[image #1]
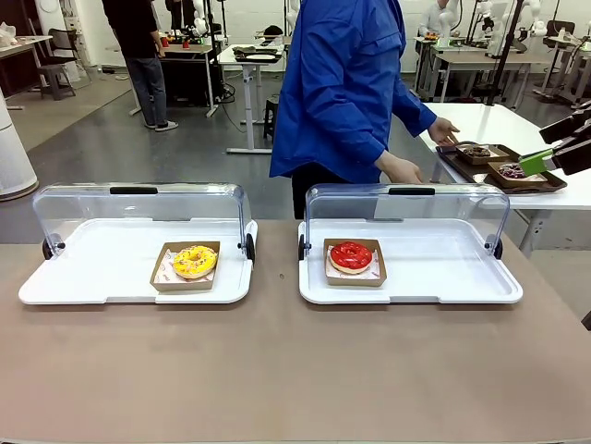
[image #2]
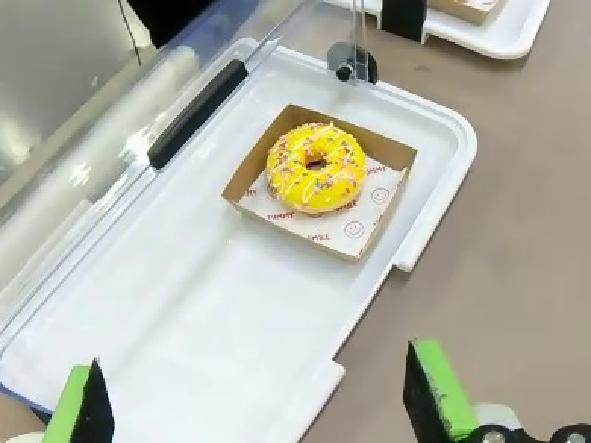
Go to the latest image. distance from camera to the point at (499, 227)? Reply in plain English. The point at (499, 227) sits 49.9 centimetres from the camera.
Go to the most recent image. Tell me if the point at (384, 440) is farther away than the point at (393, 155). no
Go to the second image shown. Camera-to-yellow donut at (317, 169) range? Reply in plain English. Measured from the camera, the yellow donut at (317, 169) is 51.9 centimetres away.
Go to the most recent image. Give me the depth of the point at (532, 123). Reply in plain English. From the lens, the point at (532, 123) is about 55.6 centimetres away.
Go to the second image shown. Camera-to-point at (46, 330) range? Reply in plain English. Along the camera's viewing axis, the point at (46, 330) is 47.5 centimetres out.
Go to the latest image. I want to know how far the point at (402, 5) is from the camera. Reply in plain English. Seen from the camera, the point at (402, 5) lies at a depth of 59.8 centimetres.
